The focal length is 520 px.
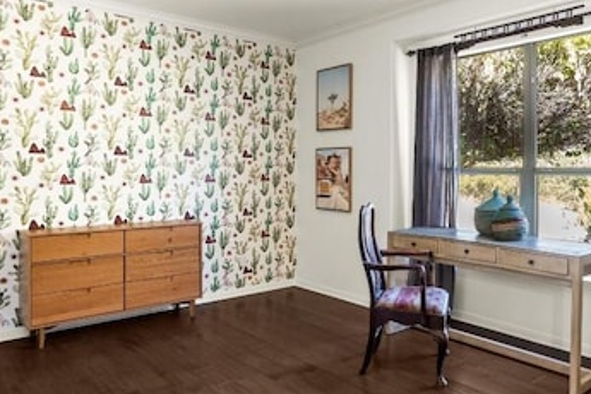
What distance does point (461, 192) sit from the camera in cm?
421

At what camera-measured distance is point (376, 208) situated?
468 centimetres

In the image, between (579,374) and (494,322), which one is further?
(494,322)

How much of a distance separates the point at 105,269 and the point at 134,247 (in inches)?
10.1

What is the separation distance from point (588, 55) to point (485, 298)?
1.96 m

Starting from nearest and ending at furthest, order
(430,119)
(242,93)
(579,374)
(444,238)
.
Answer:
(579,374) → (444,238) → (430,119) → (242,93)

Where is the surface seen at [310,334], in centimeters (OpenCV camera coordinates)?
(14, 104, 401)

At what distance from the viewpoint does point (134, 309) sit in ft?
14.3

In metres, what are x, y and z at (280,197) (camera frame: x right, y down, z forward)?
(-0.13, 0.00, 5.57)

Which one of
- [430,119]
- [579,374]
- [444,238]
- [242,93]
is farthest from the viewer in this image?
[242,93]

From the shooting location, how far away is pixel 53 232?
4.05 metres

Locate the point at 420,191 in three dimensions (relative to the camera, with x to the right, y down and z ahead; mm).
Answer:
(1064, -53, 4277)

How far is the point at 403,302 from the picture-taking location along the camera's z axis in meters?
3.14

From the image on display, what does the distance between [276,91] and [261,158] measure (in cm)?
73

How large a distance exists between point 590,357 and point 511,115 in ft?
5.91

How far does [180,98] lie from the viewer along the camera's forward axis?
4908 millimetres

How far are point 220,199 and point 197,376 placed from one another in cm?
213

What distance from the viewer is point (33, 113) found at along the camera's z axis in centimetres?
427

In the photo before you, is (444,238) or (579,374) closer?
(579,374)

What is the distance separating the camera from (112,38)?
179 inches

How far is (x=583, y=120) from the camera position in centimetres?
335

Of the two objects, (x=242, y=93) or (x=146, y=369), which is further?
(x=242, y=93)

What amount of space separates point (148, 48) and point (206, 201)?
1.46m
